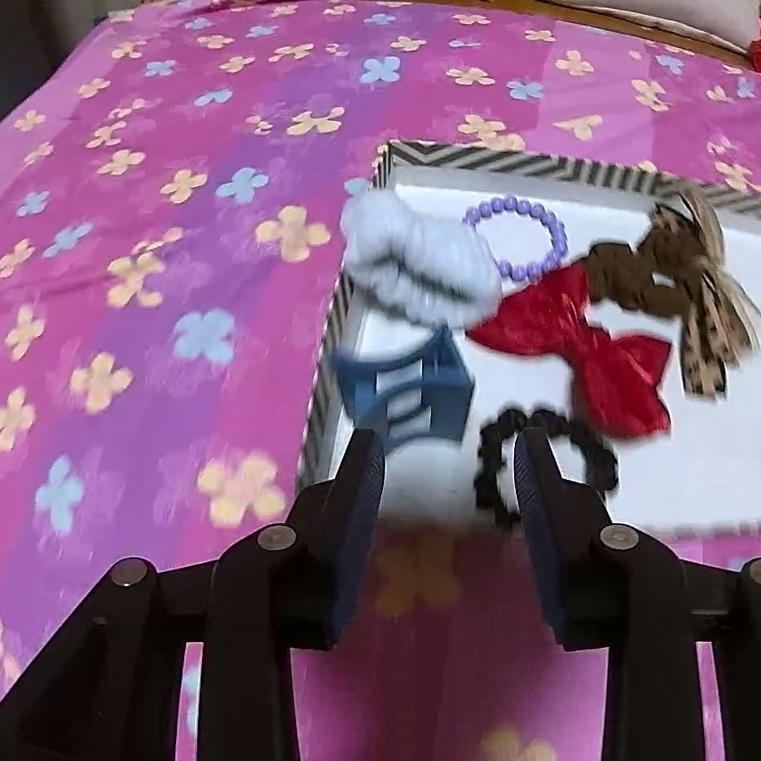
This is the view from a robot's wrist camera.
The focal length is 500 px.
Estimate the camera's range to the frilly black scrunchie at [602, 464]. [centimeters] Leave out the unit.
21.0
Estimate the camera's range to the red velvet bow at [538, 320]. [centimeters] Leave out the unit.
25.1
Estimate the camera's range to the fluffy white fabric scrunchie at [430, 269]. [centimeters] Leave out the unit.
23.0
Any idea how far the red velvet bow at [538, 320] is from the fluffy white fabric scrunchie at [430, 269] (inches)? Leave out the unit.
2.5
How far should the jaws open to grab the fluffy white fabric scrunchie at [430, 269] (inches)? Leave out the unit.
1.9
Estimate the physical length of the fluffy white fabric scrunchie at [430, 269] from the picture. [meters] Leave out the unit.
0.084
